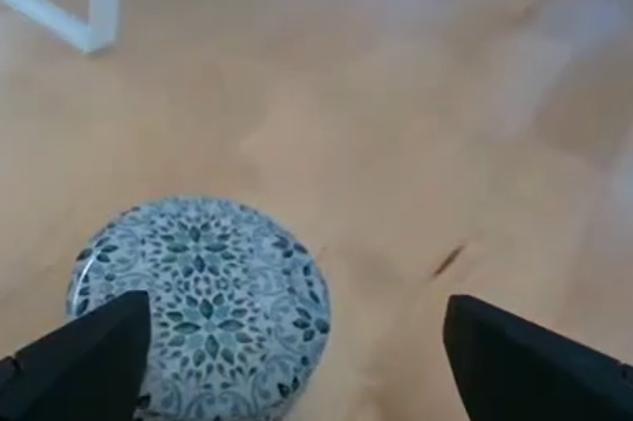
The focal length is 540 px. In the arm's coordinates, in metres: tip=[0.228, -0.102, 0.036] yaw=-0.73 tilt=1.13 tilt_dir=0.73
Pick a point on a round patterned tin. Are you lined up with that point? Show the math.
Round patterned tin: at (199, 325)
Where the gripper would land if it went straight down: (278, 346)
Gap right in the image ≈ -0.018 m
Gap up in the image ≈ 0.003 m
Image right, in the arm's axes = (cos(yaw), sin(yaw)) = (cos(-0.73), sin(-0.73)) = (0.745, -0.667)
Image up, in the arm's axes = (-sin(yaw), cos(yaw)) = (0.667, 0.745)
Move = gap right × image right + gap up × image up = -0.018 × (0.745, -0.667) + 0.003 × (0.667, 0.745) = (-0.011, 0.014) m
Goal = tip + move = (0.228, -0.102) + (-0.011, 0.014) = (0.217, -0.088) m
Distance to move = √((-0.011)² + 0.014²) = 0.018 m
Lined up (within 0.02 m)? 0.018 < 0.02, so yes
